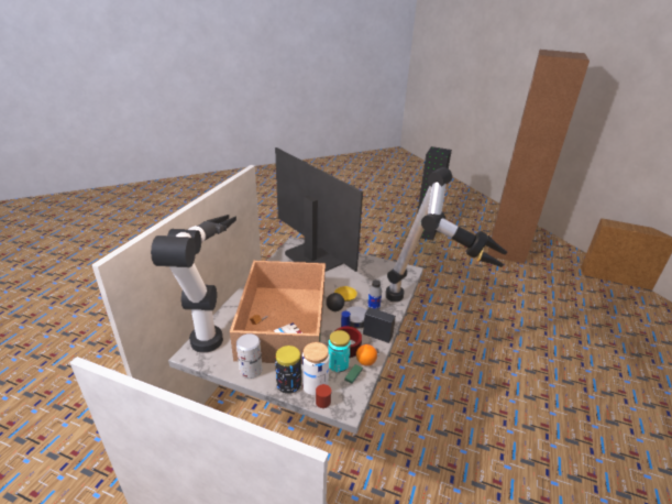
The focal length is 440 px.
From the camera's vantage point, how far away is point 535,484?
5.509ft

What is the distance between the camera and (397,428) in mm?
1871

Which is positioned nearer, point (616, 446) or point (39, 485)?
point (39, 485)

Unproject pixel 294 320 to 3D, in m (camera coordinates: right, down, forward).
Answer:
(-0.144, 0.236, 1.511)

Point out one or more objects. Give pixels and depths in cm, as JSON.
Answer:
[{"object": "box", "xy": [378, 325], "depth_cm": 141.8}, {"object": "can", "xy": [356, 316], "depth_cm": 149.3}, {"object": "jar", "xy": [315, 366], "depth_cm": 118.2}]

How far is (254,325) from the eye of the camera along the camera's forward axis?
4.875 feet

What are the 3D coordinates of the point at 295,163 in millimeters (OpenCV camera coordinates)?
(-159, -345, 1725)

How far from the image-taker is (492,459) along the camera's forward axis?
176.3 cm

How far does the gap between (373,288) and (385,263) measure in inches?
12.90

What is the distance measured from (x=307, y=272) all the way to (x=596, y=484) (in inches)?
54.59

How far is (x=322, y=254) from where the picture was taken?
1859 mm

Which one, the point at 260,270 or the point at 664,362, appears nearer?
the point at 260,270

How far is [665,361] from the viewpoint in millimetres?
2260

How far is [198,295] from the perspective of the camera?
4.109 feet

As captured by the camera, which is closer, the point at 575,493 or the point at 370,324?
the point at 370,324

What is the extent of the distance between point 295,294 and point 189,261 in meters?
0.594

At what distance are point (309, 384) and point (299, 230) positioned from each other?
0.791 meters

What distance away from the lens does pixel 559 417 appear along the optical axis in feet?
6.380
